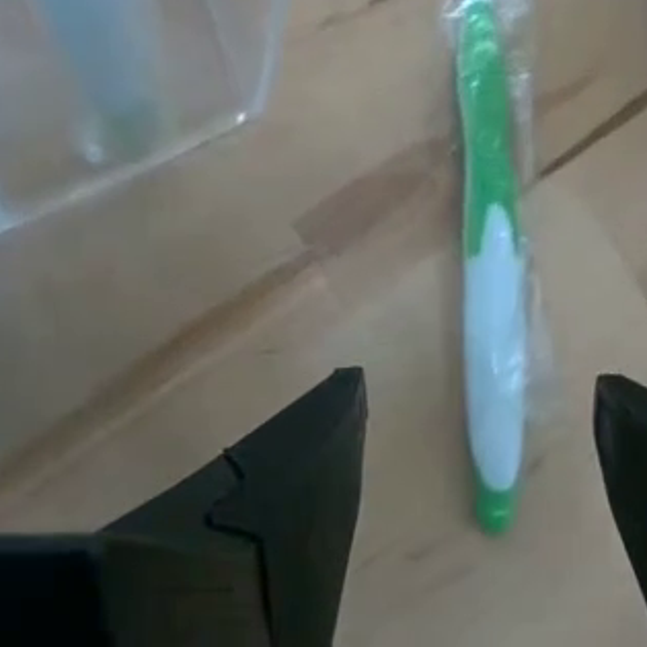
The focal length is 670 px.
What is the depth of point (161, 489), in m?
0.132
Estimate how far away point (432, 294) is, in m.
0.152
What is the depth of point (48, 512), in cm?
12.6
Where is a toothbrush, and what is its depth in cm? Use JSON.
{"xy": [493, 245], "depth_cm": 15.0}
